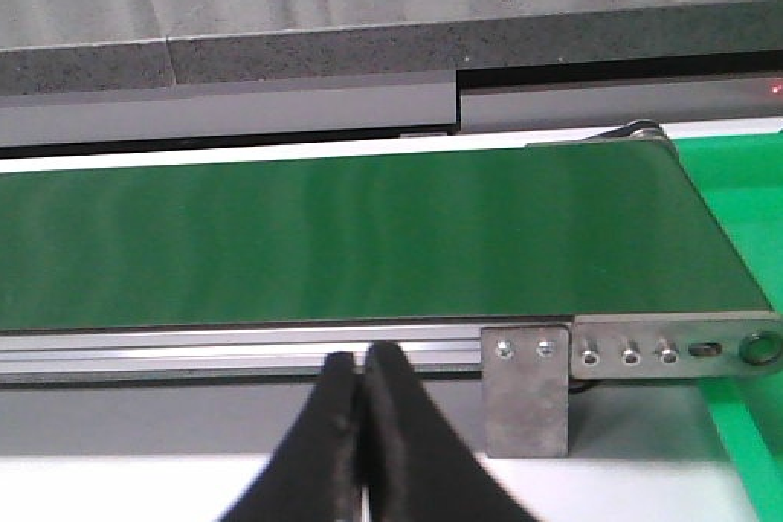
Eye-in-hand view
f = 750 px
the bracket breadth - 3 cm.
camera-to-bracket distance - 30 cm.
